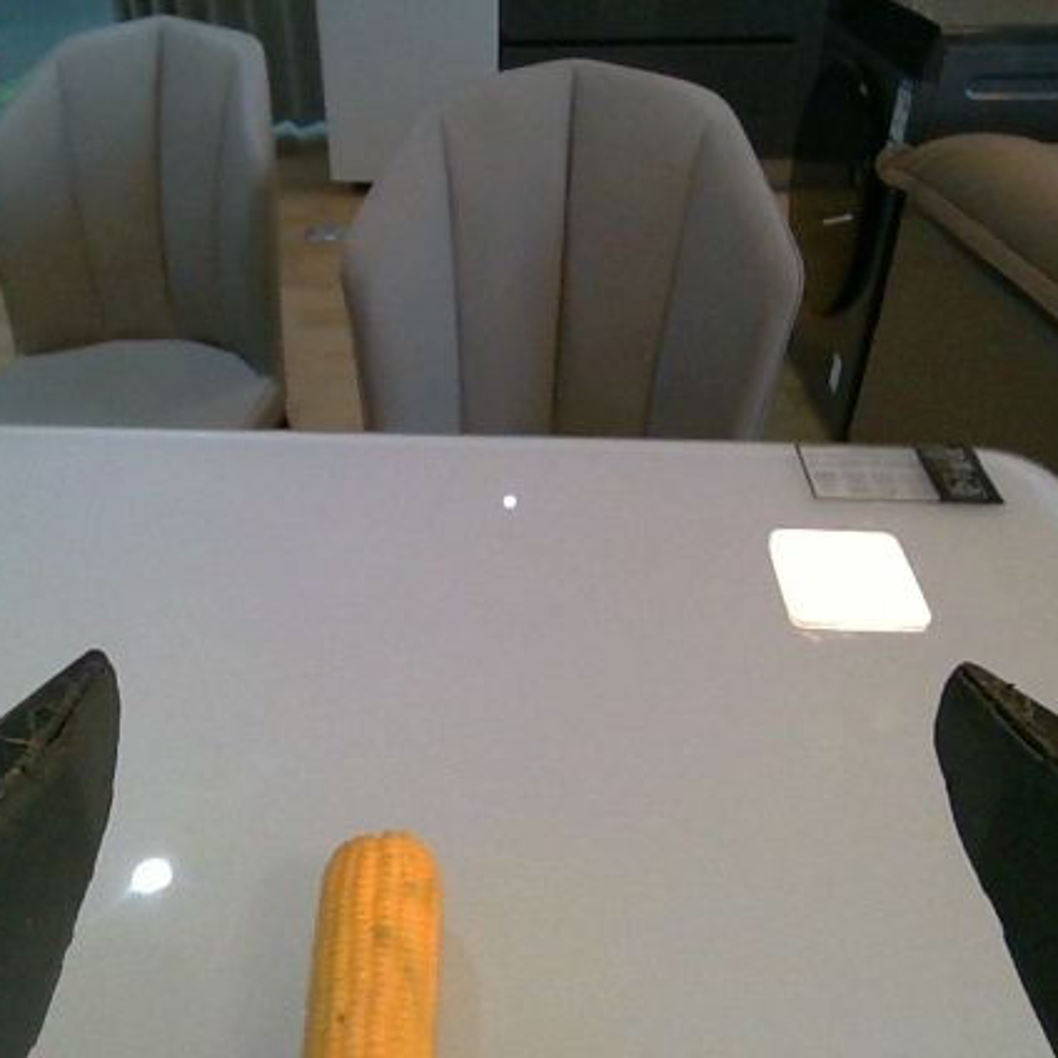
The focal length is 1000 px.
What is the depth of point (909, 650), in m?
0.60
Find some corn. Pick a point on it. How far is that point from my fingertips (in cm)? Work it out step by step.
Where the fingertips would meet: pixel (522, 694), depth ≈ 10.0 cm
Corn: pixel (375, 959), depth ≈ 37.0 cm
Ahead = object depth - fingertip depth = 37.0 - 10.0 = 27.0 cm
Right of the fingertips ≈ -3.4 cm
Down from the fingertips ≈ 16.0 cm
Distance = √(ahead² + right² + down²) = √(27.0² + (-3.4)² + 16.0²) = 31.6 cm
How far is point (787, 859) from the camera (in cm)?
47.4
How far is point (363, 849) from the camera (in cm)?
41.4
